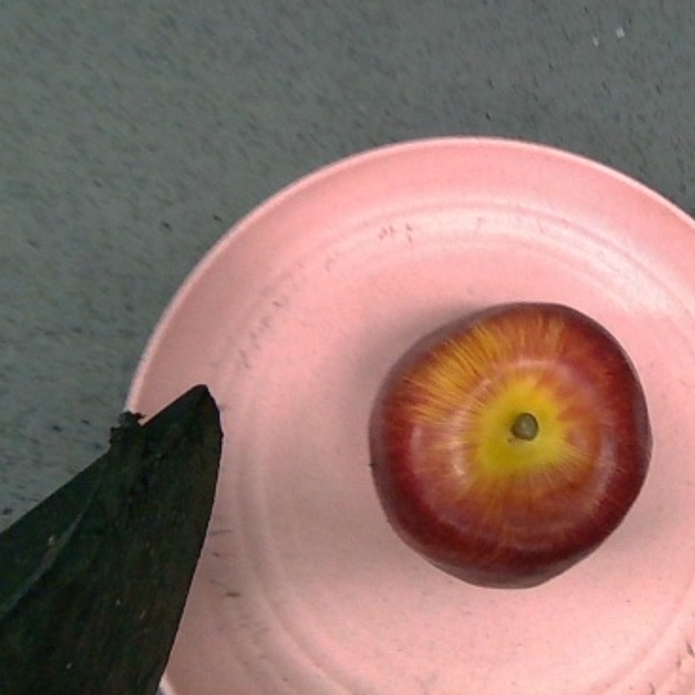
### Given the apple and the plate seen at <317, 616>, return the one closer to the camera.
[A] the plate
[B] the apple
B

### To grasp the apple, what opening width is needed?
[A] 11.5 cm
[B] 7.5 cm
B

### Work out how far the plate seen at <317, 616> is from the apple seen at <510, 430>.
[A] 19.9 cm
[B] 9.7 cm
B

